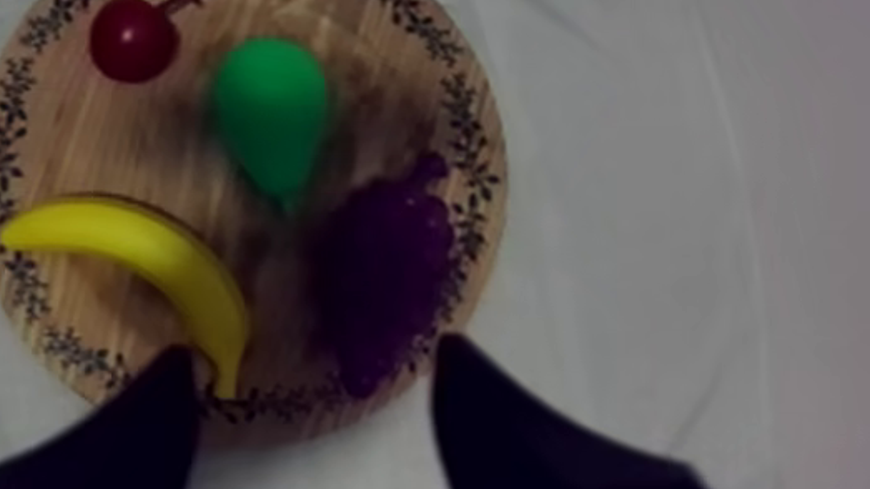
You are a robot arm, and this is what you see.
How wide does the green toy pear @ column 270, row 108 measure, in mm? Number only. 64
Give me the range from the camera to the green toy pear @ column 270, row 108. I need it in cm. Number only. 31.8
